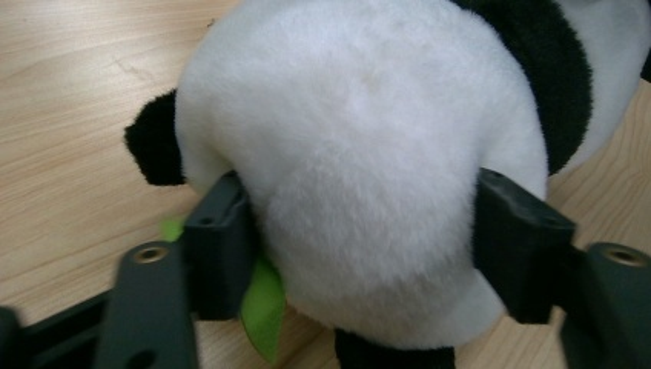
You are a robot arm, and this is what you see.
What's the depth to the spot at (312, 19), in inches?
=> It's 3.7 inches away.
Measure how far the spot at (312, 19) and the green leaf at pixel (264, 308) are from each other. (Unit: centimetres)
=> Around 8.0 centimetres.
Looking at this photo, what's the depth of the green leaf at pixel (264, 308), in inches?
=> That's 3.3 inches.
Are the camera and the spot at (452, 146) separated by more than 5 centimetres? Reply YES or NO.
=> YES
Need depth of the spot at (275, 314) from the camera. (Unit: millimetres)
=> About 84 millimetres from the camera.
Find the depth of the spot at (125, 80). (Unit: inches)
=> It's roughly 8.0 inches from the lens.
